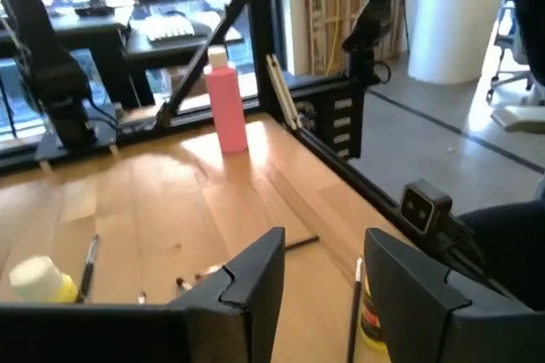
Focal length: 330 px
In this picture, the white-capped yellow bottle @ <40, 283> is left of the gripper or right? left
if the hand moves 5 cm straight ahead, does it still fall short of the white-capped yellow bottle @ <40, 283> yes
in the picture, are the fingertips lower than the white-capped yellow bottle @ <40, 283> no
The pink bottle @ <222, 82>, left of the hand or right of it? left
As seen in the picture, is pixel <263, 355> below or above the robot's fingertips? below
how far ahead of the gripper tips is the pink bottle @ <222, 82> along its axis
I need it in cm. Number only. 41.1
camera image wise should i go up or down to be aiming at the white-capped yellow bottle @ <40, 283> down
